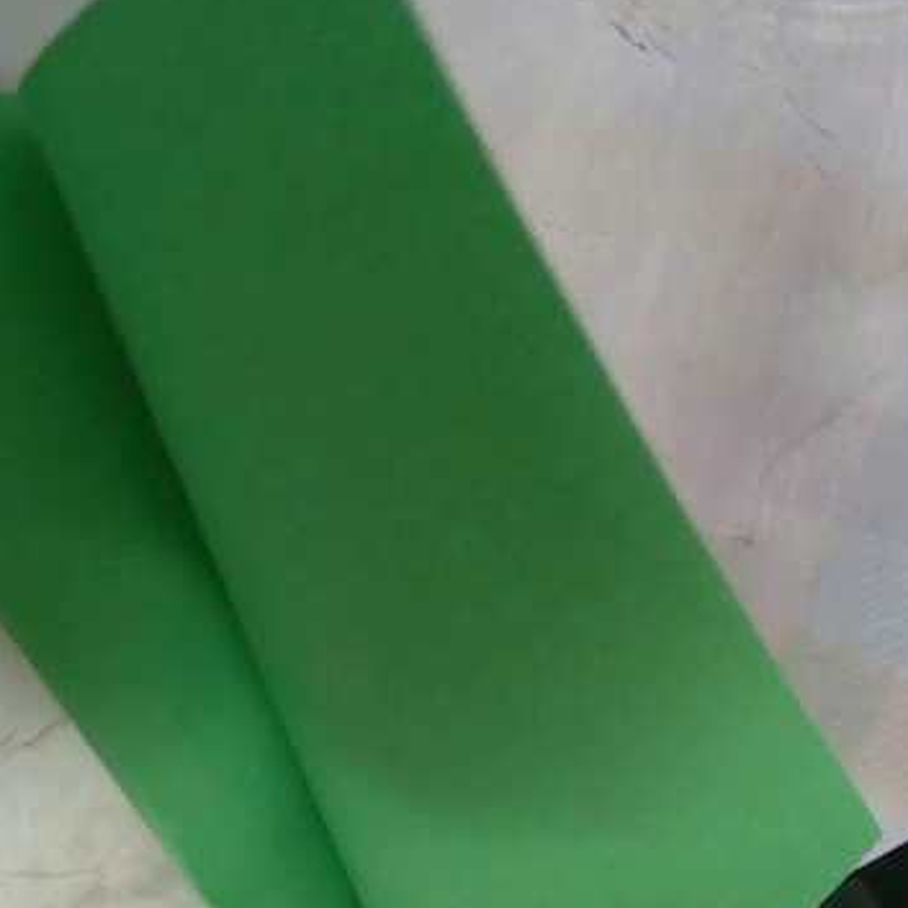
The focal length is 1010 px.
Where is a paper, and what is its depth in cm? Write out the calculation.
Location: (497, 574)
Edge pixels: (8, 624), (536, 252)
Span in pixels = √((536 - 8)² + (624 - 252)²) = 646 px
Real span ≈ 6.3 cm
Distance from the camera = focal length · real span / span in pixels = 1010 · 6.3 / 646 = 9.8 cm
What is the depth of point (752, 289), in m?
0.194
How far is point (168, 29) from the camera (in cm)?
7.8
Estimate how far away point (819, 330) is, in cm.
22.4
